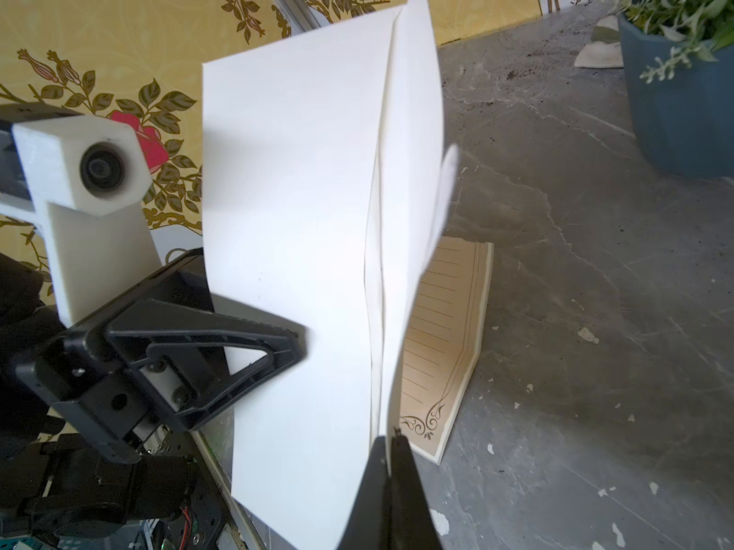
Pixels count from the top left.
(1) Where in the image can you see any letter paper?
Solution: (447, 333)
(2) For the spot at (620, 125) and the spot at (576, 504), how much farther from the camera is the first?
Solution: roughly 9.8 centimetres
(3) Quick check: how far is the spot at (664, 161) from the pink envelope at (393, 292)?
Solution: not visible
